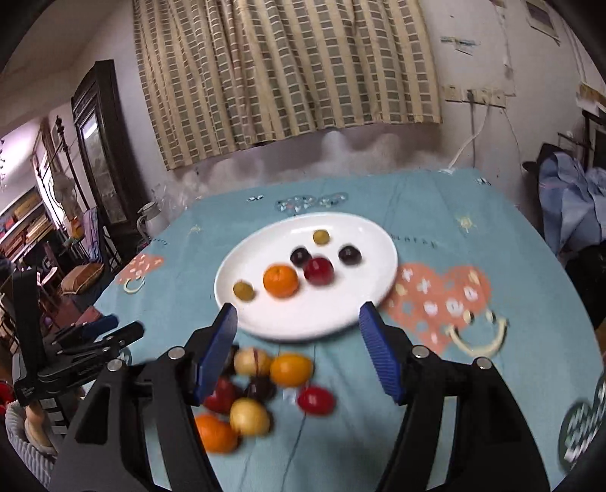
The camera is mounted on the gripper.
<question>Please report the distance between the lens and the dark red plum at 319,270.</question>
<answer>Around 296 mm</answer>
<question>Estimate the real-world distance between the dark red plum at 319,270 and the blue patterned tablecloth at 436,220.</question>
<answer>Around 233 mm</answer>
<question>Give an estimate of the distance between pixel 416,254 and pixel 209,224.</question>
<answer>Around 484 mm</answer>
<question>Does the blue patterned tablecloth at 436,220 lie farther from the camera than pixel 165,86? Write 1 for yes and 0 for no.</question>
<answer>0</answer>
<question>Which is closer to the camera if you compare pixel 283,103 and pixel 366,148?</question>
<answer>Pixel 283,103</answer>
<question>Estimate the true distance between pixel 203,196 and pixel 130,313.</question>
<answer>Around 1133 mm</answer>
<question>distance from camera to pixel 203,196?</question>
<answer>Around 1343 mm</answer>
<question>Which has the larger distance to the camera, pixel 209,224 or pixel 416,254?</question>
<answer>Pixel 209,224</answer>
